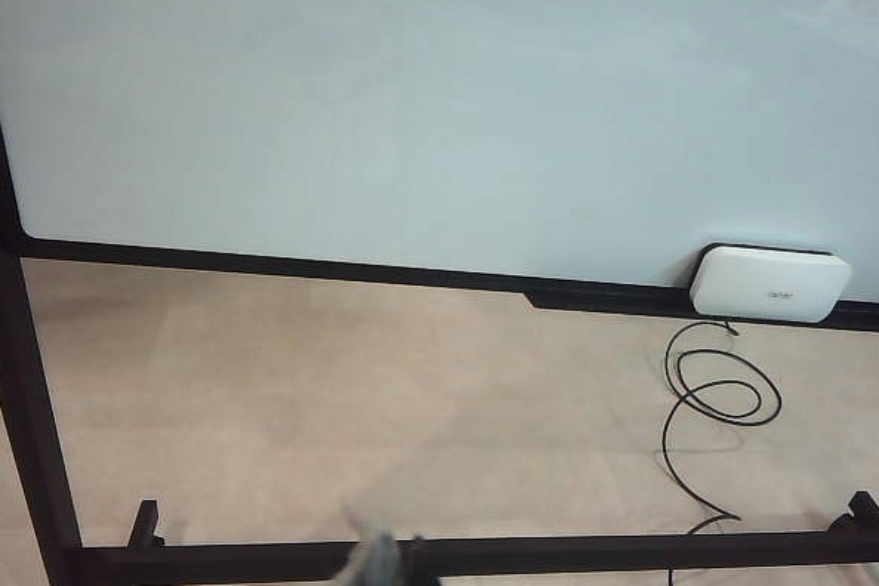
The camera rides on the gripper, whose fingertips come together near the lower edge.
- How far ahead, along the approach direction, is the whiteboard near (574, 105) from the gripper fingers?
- Looks like 418 mm.
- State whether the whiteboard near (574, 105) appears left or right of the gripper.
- Hmm, right.
